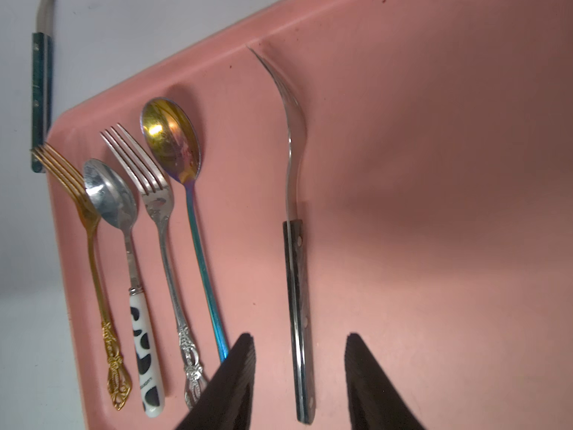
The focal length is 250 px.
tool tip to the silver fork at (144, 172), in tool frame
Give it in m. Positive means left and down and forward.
[+0.118, -0.022, +0.117]

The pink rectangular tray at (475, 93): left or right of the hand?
right

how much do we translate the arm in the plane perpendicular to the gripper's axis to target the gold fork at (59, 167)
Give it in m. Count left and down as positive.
[+0.193, -0.022]

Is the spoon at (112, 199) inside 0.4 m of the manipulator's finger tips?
Yep.

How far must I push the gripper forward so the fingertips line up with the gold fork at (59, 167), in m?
0.129

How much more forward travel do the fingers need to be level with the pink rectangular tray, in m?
0.083

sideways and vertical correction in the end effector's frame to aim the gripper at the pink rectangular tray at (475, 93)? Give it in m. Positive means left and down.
[-0.093, -0.077]

